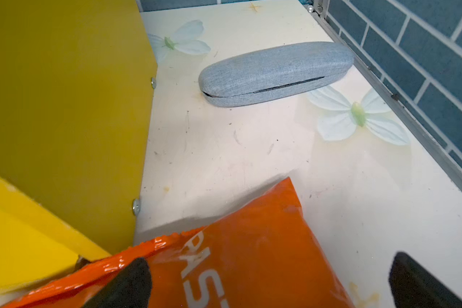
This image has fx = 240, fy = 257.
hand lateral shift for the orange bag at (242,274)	Left: 0.01 meters
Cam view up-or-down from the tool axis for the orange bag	Down
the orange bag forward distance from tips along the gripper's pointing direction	0.01 meters
